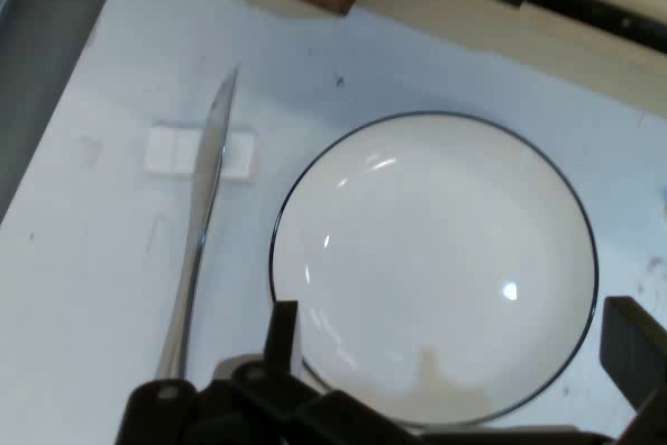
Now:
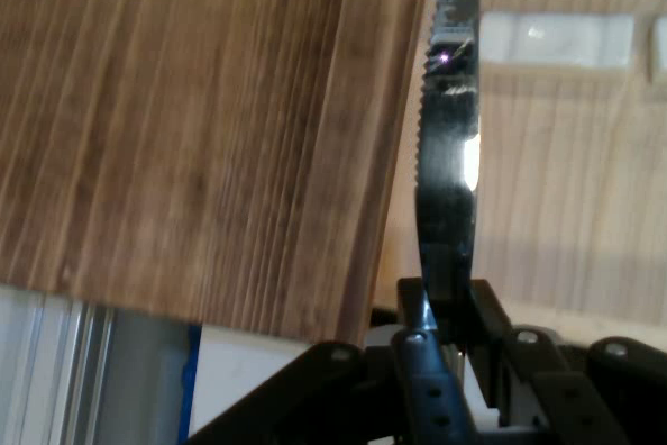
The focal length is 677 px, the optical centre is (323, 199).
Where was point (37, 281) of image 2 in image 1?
out of view
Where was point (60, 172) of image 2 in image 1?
out of view
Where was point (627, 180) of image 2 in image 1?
out of view
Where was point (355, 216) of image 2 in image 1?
out of view
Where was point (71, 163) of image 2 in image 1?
out of view
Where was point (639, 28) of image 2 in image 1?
out of view
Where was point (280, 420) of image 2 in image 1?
on the gripper
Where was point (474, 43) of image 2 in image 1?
moved
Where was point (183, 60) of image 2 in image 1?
out of view
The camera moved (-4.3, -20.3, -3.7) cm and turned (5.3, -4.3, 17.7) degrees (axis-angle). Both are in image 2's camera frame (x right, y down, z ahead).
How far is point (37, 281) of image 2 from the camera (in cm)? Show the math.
Same point in image 1: out of view, so can't triangulate
Depth by eye ≈ 46.6 cm
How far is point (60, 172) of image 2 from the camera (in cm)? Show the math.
Same point in image 1: out of view, so can't triangulate
Depth by eye ≈ 48.0 cm
